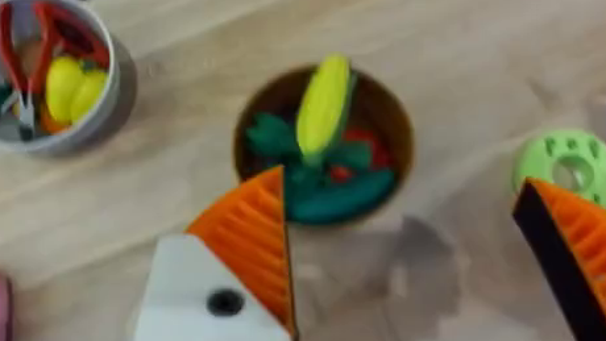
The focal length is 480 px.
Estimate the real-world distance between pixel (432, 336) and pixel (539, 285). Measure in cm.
Around 11 cm.
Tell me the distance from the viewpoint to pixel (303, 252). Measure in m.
Approximately 0.45 m.
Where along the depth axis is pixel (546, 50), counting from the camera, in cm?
The camera is 53 cm from pixel (546, 50).
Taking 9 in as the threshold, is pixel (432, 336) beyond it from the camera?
Yes
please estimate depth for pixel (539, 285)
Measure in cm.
44 cm.
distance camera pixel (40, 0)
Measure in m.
Close to 0.49 m.
